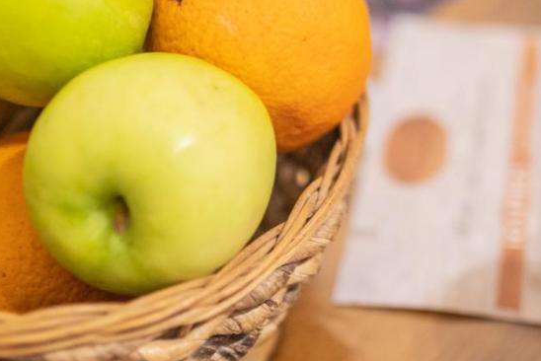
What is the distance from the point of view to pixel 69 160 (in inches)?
14.7

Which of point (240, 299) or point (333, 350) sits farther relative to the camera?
point (333, 350)

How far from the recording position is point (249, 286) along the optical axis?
0.39 meters

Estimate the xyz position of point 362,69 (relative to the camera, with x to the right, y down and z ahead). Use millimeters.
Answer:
(43, -52, 467)

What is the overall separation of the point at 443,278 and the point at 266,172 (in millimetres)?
178

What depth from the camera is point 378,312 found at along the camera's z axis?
1.73ft

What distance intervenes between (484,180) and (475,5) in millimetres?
203

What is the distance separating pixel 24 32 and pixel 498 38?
1.34 feet

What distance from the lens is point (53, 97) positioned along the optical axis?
0.42 m

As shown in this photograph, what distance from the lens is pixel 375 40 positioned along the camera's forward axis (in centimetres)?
72

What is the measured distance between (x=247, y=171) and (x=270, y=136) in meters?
0.03

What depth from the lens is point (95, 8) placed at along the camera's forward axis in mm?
408

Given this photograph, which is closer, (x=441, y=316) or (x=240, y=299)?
(x=240, y=299)

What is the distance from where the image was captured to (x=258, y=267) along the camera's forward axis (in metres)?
0.39

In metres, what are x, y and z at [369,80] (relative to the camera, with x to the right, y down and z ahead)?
(0.07, -0.07, 0.69)

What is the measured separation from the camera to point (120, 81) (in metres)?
0.38

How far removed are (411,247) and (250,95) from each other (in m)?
0.19

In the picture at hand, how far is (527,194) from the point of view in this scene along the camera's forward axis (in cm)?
59

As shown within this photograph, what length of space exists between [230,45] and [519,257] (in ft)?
0.72

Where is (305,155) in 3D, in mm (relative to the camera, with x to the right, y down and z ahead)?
(18, -13, 514)

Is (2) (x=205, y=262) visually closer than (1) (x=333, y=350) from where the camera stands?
Yes
